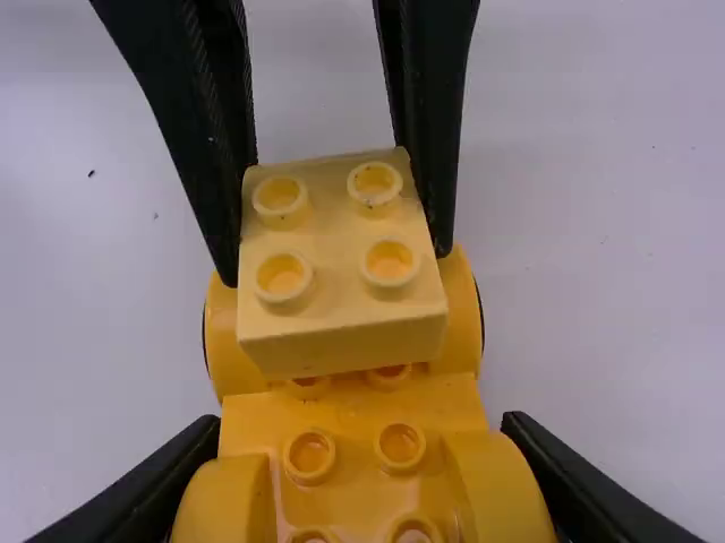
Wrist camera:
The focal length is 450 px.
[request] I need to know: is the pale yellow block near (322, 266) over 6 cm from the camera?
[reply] yes
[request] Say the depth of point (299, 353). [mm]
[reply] approx. 72 mm
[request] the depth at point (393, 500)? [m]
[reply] approx. 0.077 m
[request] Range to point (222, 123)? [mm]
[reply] approx. 76 mm
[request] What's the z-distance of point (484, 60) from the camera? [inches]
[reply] approx. 8.1 in
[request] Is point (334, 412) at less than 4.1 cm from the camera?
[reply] no
